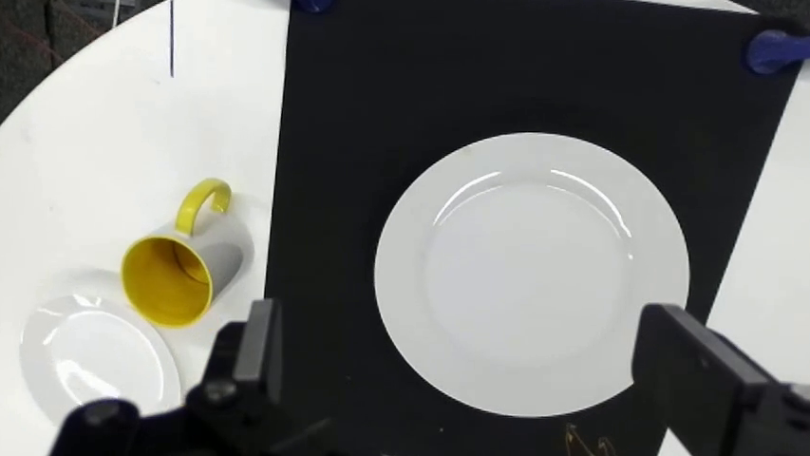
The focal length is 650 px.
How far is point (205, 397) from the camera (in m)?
0.113
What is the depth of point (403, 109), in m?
0.531
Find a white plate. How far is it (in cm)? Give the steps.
Pixel: (530, 251)
Edges: (447, 394), (607, 151)
Size in pixels = √((607 − 447)² + (394 − 151)²) = 291 px
Physical size ≈ 24.1 cm
Depth = focal length × physical size / size in pixels = 650 × 24.1 / 291 = 53.8 cm
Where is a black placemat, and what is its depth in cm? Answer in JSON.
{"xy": [441, 63], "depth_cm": 51.2}
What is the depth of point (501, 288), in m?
0.546
